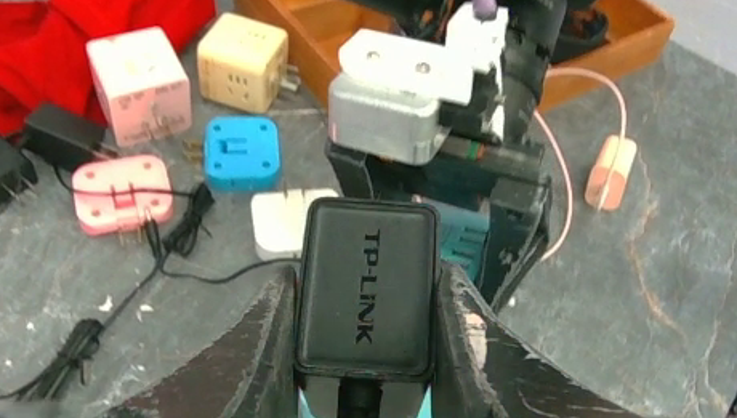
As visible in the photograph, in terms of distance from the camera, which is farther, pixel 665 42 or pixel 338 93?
pixel 665 42

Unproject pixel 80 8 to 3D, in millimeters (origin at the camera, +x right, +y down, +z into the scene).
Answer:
(-229, -160, 549)

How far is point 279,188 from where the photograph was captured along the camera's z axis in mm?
532

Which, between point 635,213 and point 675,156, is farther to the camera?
point 675,156

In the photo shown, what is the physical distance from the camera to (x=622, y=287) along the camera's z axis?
0.513 meters

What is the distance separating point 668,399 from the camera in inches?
18.09

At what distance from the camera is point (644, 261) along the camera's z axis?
53.2 centimetres

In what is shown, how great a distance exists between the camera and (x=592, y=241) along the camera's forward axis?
53.7 centimetres

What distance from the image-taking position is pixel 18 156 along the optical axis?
1.585 ft

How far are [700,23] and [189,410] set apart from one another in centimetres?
79.3

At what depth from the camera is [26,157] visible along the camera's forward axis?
48.7cm

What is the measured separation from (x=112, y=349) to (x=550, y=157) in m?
0.377

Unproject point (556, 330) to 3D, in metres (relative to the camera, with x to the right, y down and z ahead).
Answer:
(0.131, 0.084, 0.482)

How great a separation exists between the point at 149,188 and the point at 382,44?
290 millimetres

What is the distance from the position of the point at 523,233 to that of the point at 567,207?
0.273 m

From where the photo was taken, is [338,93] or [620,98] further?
[620,98]

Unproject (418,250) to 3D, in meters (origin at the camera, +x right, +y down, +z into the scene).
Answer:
(0.009, 0.008, 0.130)

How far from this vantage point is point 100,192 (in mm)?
485

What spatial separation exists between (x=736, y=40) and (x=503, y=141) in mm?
565

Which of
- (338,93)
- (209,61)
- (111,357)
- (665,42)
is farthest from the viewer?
(665,42)

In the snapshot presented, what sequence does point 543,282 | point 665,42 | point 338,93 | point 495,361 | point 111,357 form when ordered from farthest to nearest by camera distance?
1. point 665,42
2. point 543,282
3. point 111,357
4. point 338,93
5. point 495,361

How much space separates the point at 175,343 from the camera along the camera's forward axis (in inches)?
17.32

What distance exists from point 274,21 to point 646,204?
35.3 centimetres
